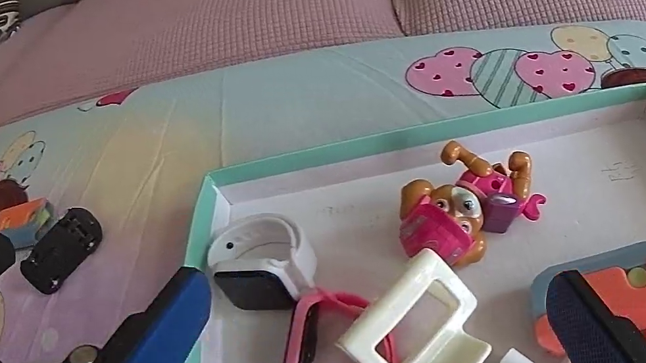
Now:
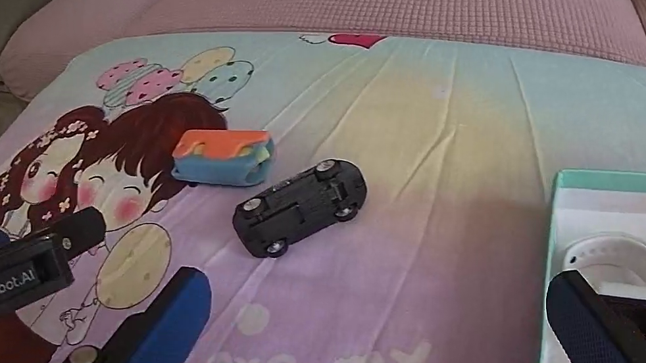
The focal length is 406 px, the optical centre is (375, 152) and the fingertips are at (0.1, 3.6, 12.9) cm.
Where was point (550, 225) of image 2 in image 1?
[192, 224]
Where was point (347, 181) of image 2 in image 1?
[82, 222]
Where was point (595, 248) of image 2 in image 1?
[247, 232]
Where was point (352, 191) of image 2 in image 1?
[89, 229]
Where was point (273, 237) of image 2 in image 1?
[50, 277]
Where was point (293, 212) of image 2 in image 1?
[54, 255]
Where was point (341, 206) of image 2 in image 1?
[86, 242]
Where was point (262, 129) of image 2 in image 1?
[43, 196]
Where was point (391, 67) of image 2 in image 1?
[128, 118]
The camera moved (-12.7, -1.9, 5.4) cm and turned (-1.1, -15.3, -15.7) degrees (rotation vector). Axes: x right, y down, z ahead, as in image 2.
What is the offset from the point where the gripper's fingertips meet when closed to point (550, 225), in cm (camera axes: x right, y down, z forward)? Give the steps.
Same point in image 1: (192, 224)
Lens distortion: too large to triangulate
Estimated depth: about 16.6 cm
Right of the camera: about 7.8 cm
Down from the camera: about 3.2 cm
Offset = (right, down, depth) - fingertips = (7.8, 3.2, 16.6) - (0.1, 3.6, 12.9) = (7.7, -0.4, 3.7) cm
Between the fingers? no
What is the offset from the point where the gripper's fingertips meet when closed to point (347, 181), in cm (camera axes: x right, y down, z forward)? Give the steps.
Same point in image 1: (82, 222)
Lens distortion: too large to triangulate
Estimated depth: about 21.7 cm
Right of the camera = (x - centre x) * depth / focal length = (347 - 375) * 21.7 / 406 = -1.5 cm
Down from the camera = (y - centre y) * depth / focal length = (181 - 152) * 21.7 / 406 = 1.5 cm
Offset = (right, down, depth) - fingertips = (-1.5, 1.5, 21.7) - (0.1, 3.6, 12.9) = (-1.6, -2.1, 8.8) cm
Between the fingers? no
